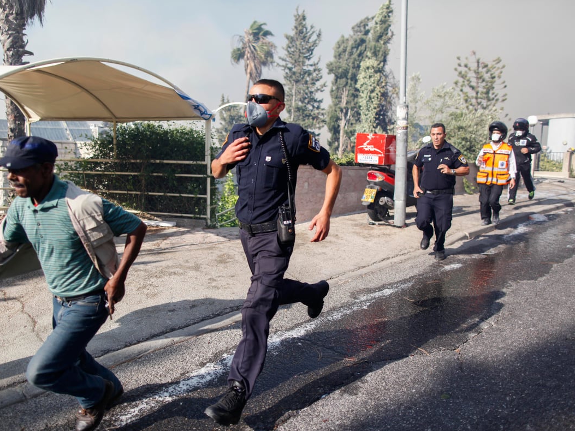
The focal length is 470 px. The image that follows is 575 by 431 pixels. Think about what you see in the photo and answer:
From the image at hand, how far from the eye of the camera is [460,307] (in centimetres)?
496

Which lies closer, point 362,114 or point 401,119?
point 401,119

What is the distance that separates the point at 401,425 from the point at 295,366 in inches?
38.4

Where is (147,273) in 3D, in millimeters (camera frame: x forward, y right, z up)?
(5772, -1720, -708)

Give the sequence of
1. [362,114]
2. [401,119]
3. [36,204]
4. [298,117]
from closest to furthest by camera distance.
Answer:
[36,204] → [401,119] → [362,114] → [298,117]

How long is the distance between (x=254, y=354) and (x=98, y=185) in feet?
25.2

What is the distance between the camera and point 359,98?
2046 inches

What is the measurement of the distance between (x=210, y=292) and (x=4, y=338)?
6.70ft

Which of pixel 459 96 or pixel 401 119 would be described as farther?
pixel 459 96

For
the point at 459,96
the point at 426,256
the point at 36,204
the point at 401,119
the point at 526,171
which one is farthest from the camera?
the point at 459,96

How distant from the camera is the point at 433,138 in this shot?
22.5 ft

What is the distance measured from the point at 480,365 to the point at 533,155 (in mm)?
16801

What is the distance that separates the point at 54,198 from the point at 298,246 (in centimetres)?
526

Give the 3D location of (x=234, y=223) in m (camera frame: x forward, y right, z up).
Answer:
(10.52, -1.18, -0.19)

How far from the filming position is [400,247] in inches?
306

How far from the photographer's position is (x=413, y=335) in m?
4.19

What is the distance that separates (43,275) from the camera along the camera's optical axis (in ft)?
17.9

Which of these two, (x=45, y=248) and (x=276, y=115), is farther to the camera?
(x=276, y=115)

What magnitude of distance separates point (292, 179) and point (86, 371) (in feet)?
5.81

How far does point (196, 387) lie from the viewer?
10.7ft

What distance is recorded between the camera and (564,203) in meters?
13.7

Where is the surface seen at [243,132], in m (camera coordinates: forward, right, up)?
(3.26, -0.30, 0.57)

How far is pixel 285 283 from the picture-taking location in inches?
131
